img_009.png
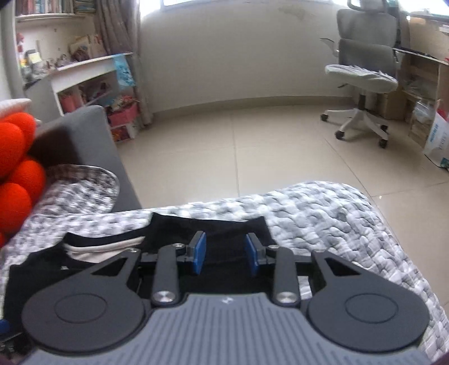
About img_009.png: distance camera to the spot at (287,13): 128 cm
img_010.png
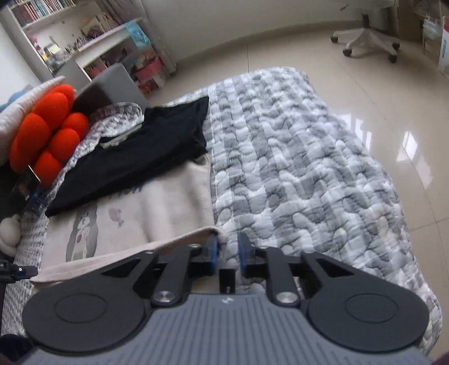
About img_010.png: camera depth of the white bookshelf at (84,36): 117 cm
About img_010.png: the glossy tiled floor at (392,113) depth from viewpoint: 65 cm
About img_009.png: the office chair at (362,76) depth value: 87 cm
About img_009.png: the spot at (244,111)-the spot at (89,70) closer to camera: the spot at (89,70)
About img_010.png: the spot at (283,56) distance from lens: 127 cm
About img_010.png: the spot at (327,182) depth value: 17 cm
